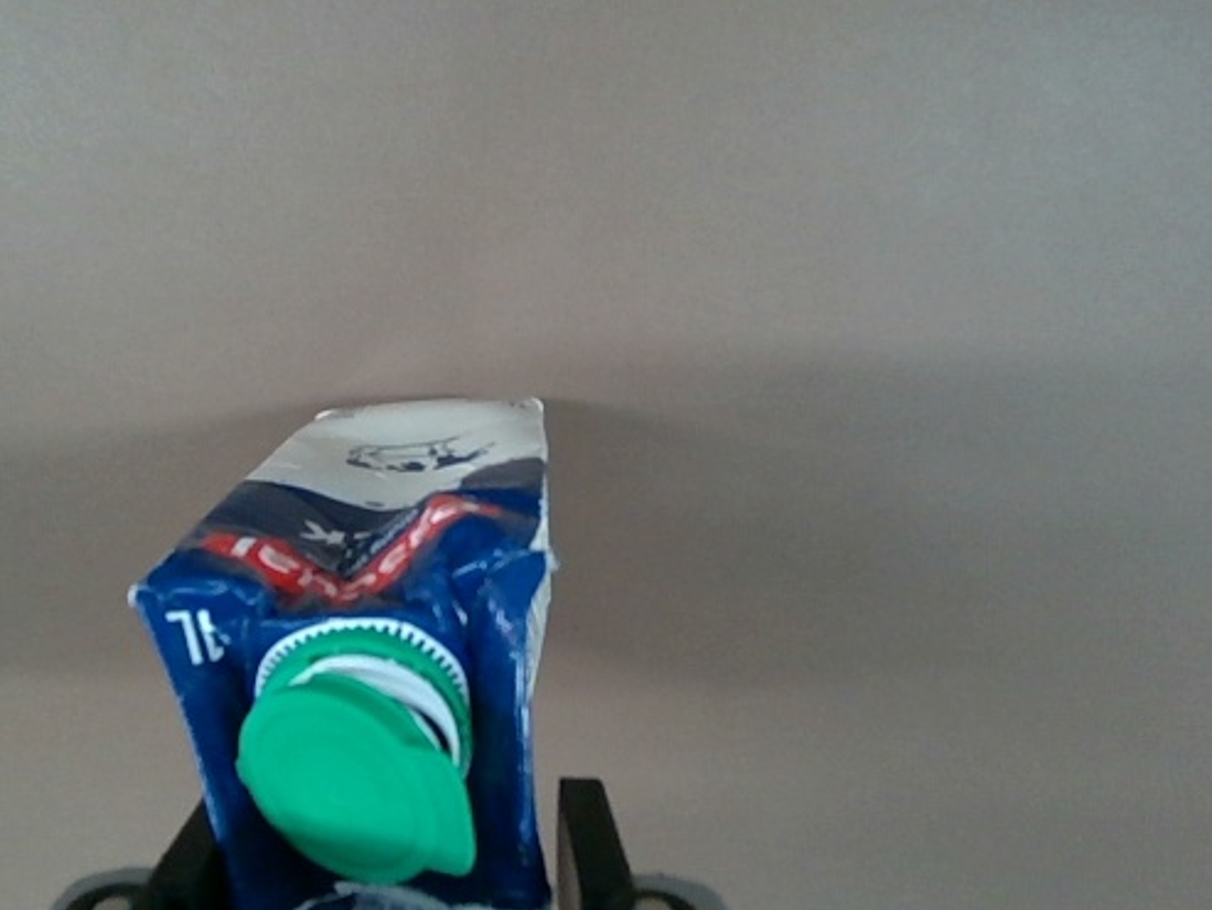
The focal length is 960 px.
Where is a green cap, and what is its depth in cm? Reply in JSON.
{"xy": [342, 773], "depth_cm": 12.7}
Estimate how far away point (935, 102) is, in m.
0.315
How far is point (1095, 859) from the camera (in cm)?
40.3
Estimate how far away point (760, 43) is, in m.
0.308
